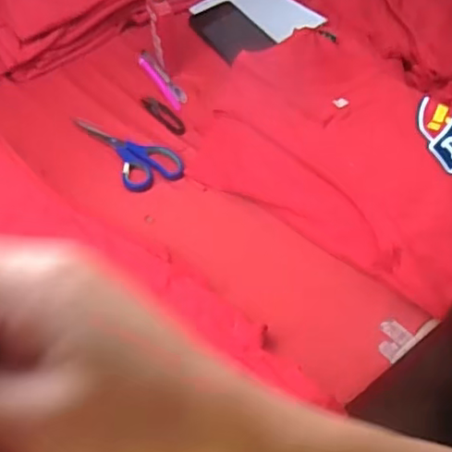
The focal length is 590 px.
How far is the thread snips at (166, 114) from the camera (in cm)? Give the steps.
Opposite edges: (143, 97), (185, 132)
Actual size across the line of sight ≈ 7.5 cm
Size in pixels = √((185 − 143)² + (132 − 97)²) = 55 px
Distance from the camera = focal length × actual size ÷ size in pixels = 590 × 7.5 ÷ 55 = 80.5 cm
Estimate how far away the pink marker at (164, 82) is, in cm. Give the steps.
Opposite edges: (139, 56), (182, 105)
Actual size across the line of sight ≈ 9.5 cm
Size in pixels = √((182 − 139)² + (105 − 56)²) = 65 px
Distance from the camera = focal length × actual size ÷ size in pixels = 590 × 9.5 ÷ 65 = 86.2 cm
